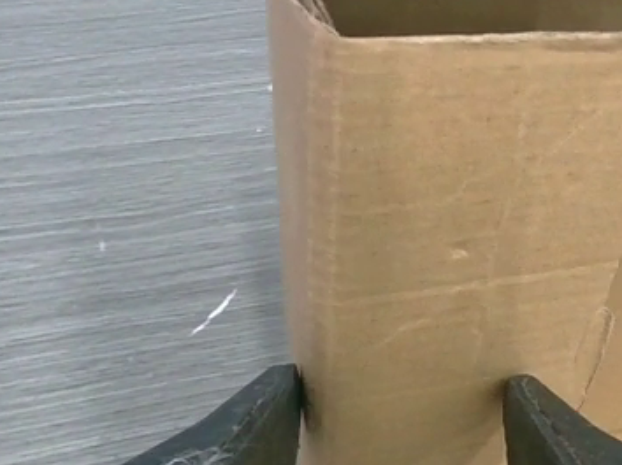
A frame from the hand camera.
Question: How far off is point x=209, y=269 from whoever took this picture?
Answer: It's about 28.9 centimetres away.

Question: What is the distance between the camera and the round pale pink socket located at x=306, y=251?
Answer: No round pale pink socket in view, so I can't say.

